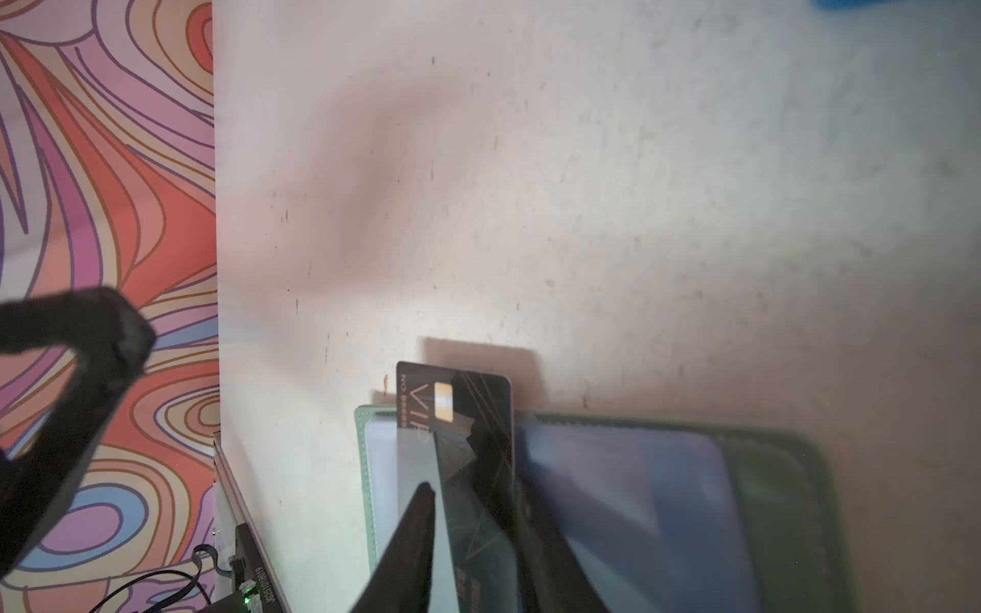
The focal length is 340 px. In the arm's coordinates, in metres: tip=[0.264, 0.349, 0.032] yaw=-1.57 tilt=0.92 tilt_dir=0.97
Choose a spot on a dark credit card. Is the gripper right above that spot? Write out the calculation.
Dark credit card: at (477, 403)
Where the gripper would land: (483, 491)
Offset right in the picture ≈ -0.002 m
Offset up in the picture ≈ 0.024 m
Picture right, in the arm's axes = (cos(yaw), sin(yaw)) = (cos(-1.57), sin(-1.57)) = (0.001, -1.000)
Picture up, in the arm's axes = (-sin(yaw), cos(yaw)) = (1.000, 0.001)
Move = offset right × picture right + offset up × picture up = -0.002 × (0.001, -1.000) + 0.024 × (1.000, 0.001) = (0.024, 0.002) m
Target = tip + move = (0.264, 0.349) + (0.024, 0.002) = (0.288, 0.351) m
Distance to move = √(0.024² + 0.002²) = 0.024 m
Lined up (within 0.02 m)? 0.024 ≥ 0.02, so no
